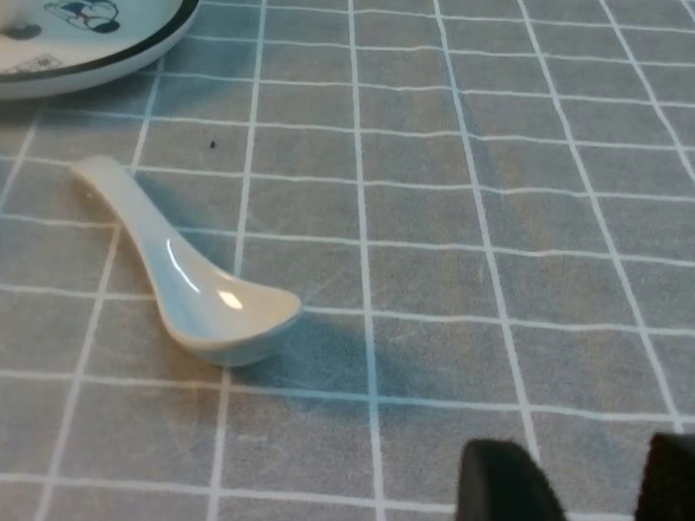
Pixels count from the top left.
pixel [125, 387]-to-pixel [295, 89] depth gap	14.6 cm
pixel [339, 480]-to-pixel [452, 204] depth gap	10.7 cm
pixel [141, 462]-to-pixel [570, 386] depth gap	4.3 cm
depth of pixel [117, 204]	32.0 cm
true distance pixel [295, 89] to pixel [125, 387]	19.7 cm
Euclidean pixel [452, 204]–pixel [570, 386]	10.0 cm
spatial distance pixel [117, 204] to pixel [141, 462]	10.7 cm
